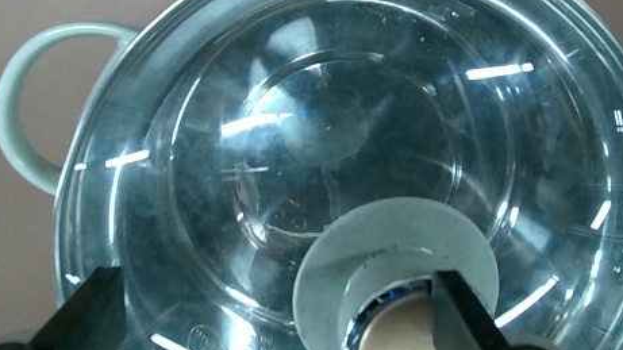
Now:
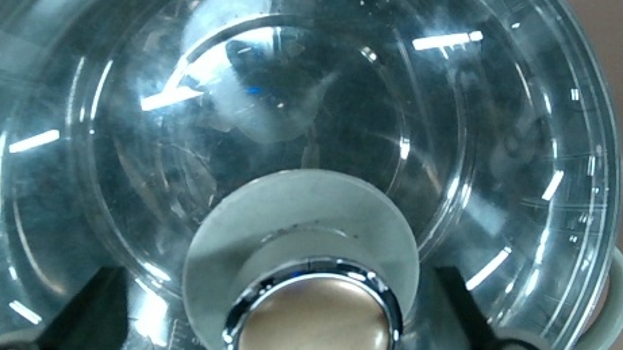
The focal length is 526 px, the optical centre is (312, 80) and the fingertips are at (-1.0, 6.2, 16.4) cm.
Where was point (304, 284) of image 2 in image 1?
[417, 299]
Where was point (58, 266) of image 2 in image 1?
[149, 282]
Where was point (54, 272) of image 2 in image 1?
[147, 288]
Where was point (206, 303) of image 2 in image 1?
[313, 314]
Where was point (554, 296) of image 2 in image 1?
[600, 327]
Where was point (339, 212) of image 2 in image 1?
[433, 236]
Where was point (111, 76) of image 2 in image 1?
[189, 109]
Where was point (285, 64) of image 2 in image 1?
[343, 94]
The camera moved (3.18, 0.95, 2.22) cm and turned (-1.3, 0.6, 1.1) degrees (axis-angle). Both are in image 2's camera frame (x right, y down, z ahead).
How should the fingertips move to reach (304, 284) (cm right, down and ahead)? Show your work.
Match in image 1: (417, 299)
Lens distortion: small
Without the rotation = (417, 299) rotated by (1.3, -0.6, -1.1) degrees = (414, 283)
Parallax in x = 414 − 304 = 110 px
Pixels from centre = 414 − 312 = 102 px
Depth = (focal length × move right − pixels from centre × move ahead) / parallax = (526 × 3.18 − 102 × 2.22) / 110 = (1672.68 − 226.44) / 110 = 1446.24 / 110 = 13.1 cm
Right of the camera = (x − centre x) × depth / focal length = (304 − 312) × 13.1 / 526 = -0.2 cm
Down from the camera = (y − centre y) × depth / focal length = (284 − 80) × 13.1 / 526 = 5.1 cm
Offset = (right, down, depth) − fingertips = (-0.2, 5.1, 13.1) − (-1.0, 6.2, 16.4) = (0.8, -1.1, -3.3) cm
Is that point where the fingertips would close? maybe
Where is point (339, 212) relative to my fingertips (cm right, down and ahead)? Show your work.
Match in image 1: (433, 236)
Lens distortion: small
Without the rotation = (433, 236) rotated by (1.3, -0.6, -1.1) degrees = (429, 220)
Parallax in x = 429 − 339 = 90 px
Pixels from centre = 429 − 312 = 117 px
Depth = (focal length × move right − pixels from centre × move ahead) / parallax = (526 × 3.18 − 117 × 2.22) / 90 = (1672.68 − 259.74) / 90 = 1412.94 / 90 = 15.7 cm
Right of the camera = (x − centre x) × depth / focal length = (339 − 312) × 15.7 / 526 = 0.8 cm
Down from the camera = (y − centre y) × depth / focal length = (212 − 80) × 15.7 / 526 = 3.9 cm
Offset = (right, down, depth) − fingertips = (0.8, 3.9, 15.7) − (-1.0, 6.2, 16.4) = (1.8, -2.3, -0.7) cm
Is that point where the fingertips would close? no
